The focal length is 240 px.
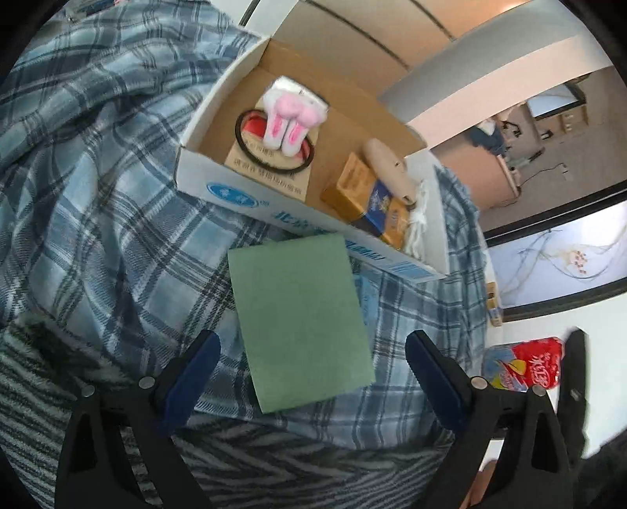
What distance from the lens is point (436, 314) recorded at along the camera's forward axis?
257mm

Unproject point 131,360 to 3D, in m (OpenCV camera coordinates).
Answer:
(-0.092, 0.049, 0.089)

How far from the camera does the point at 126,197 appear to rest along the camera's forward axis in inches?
4.07

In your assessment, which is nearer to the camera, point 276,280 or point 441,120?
point 276,280

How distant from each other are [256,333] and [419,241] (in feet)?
0.580

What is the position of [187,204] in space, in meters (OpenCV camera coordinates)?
(-0.077, -0.036, 0.131)

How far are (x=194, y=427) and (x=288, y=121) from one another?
181 mm

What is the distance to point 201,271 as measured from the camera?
0.128m

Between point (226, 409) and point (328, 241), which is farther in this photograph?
point (328, 241)

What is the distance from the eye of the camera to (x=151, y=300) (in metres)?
0.101

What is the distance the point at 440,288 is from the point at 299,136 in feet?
0.812

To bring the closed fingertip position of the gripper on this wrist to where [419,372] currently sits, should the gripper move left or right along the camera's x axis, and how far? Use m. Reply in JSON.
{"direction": "right", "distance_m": 0.046}

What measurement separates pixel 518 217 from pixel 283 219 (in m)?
2.075

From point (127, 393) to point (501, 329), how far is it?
2.085 ft

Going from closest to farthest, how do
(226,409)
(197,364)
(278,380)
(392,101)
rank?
(197,364), (226,409), (278,380), (392,101)

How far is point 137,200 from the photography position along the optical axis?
0.108m

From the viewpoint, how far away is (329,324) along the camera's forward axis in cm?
13.2

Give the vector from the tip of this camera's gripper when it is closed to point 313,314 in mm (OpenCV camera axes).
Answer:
(0, -7, 1)

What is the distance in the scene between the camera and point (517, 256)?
1413 mm

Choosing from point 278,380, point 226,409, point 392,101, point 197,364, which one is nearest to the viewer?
point 197,364

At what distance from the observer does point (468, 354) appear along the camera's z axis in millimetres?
257

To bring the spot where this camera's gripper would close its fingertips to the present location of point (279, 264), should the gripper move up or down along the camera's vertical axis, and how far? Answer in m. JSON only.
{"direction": "up", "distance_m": 0.035}

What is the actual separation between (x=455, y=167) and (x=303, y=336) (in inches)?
61.06

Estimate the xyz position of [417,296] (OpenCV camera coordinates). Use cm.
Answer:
(11.1, 3.5, 23.9)

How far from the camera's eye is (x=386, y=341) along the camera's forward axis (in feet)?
0.652

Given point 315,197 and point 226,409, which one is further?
point 315,197

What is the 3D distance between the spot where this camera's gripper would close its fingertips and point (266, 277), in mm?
38
